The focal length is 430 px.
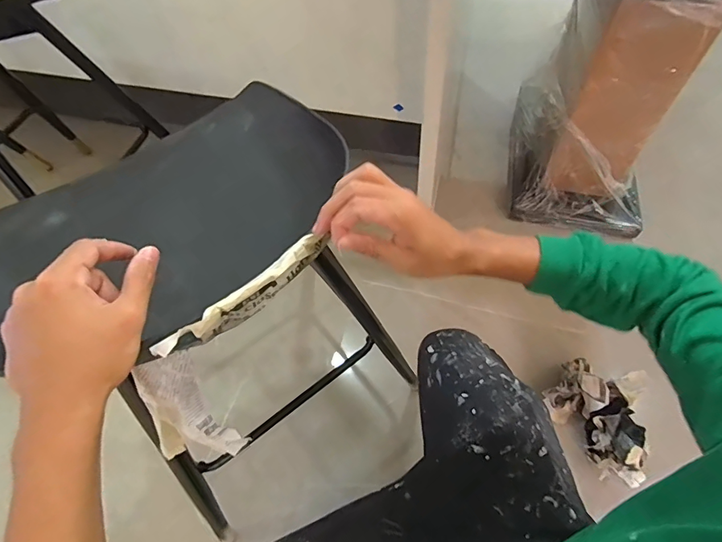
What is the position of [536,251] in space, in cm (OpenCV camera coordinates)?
(17.7, -2.0, 41.9)

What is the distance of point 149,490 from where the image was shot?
880mm

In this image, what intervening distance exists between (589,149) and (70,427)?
116.8 cm

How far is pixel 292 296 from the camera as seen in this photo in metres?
1.14

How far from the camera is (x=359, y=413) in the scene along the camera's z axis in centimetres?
100.3

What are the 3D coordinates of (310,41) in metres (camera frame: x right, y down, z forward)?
(-0.124, -0.580, 1.113)

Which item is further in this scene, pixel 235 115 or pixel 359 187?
pixel 235 115

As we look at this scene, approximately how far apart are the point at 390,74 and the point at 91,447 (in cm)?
98.5

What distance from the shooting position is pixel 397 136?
4.109ft

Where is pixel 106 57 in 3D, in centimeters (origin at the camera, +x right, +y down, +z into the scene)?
(-67.1, -57.0, 122.4)

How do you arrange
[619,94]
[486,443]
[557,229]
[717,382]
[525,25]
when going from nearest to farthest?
[717,382] → [486,443] → [619,94] → [557,229] → [525,25]

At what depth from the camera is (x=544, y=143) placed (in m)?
1.21

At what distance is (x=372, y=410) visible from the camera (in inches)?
39.63

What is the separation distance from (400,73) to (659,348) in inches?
32.91

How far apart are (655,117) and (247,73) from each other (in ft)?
3.47

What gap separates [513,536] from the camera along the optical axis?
1.829ft

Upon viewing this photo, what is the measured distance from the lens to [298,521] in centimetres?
89.3

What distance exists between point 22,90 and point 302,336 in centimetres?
103.2

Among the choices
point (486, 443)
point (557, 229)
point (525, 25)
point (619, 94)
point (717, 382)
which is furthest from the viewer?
point (525, 25)

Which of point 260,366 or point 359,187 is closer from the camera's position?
point 359,187

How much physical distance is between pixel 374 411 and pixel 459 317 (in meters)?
0.33

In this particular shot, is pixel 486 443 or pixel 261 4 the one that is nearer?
pixel 486 443

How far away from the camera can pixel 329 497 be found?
0.91 m
